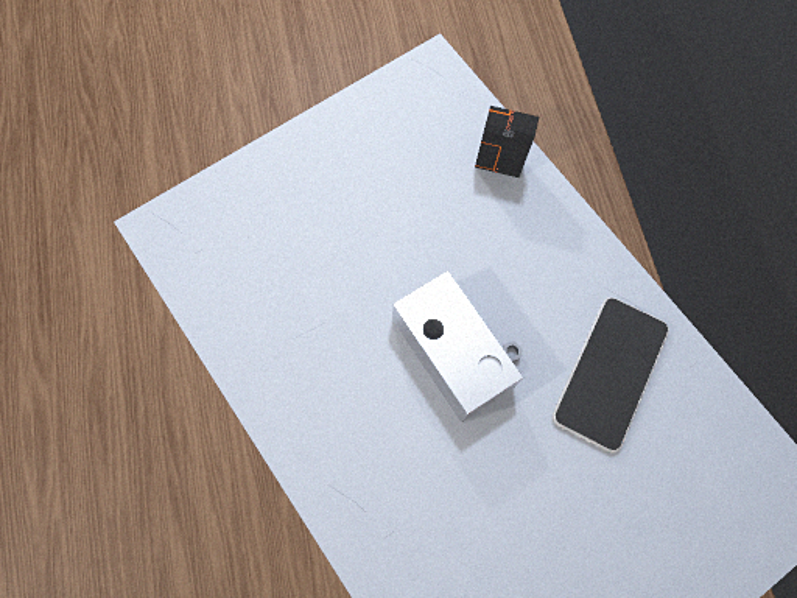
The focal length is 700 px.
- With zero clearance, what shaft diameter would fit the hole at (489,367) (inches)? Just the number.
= 0.9
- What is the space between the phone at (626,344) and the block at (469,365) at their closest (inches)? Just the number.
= 1.8
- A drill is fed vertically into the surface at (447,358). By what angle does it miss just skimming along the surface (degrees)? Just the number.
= 90
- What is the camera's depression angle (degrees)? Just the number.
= 71
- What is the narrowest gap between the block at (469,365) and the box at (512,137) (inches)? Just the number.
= 6.0
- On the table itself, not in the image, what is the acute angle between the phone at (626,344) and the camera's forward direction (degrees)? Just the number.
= 24
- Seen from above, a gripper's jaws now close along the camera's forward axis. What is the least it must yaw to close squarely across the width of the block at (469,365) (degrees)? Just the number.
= 57
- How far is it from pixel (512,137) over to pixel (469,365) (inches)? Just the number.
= 9.6
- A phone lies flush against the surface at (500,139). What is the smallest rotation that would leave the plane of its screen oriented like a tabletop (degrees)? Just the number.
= 90
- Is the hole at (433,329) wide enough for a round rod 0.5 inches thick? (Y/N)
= Y
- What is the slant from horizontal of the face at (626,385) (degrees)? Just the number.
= 0
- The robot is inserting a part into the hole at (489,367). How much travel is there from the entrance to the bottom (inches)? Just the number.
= 0.2
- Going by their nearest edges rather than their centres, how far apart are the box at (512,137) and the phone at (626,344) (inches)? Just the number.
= 6.7
